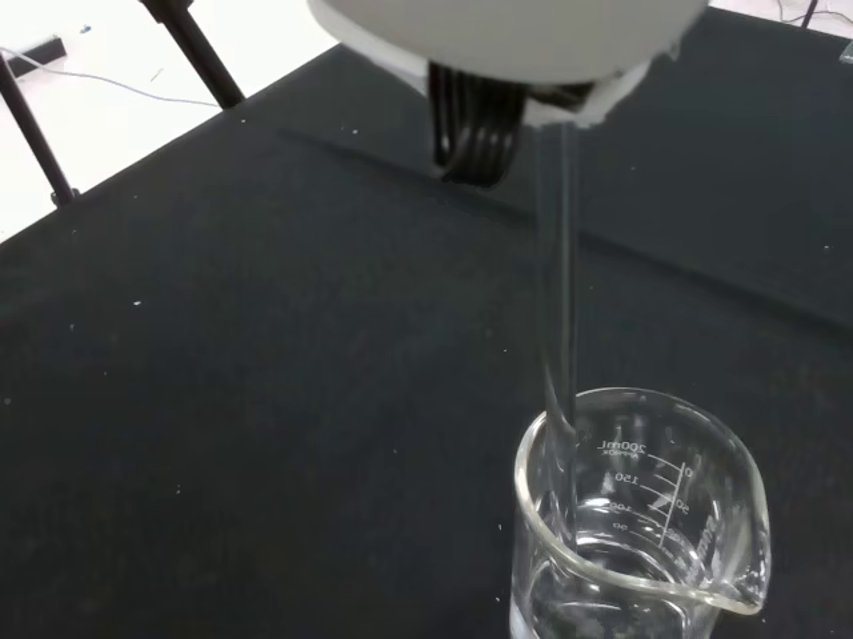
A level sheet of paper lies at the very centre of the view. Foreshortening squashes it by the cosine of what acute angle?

46°

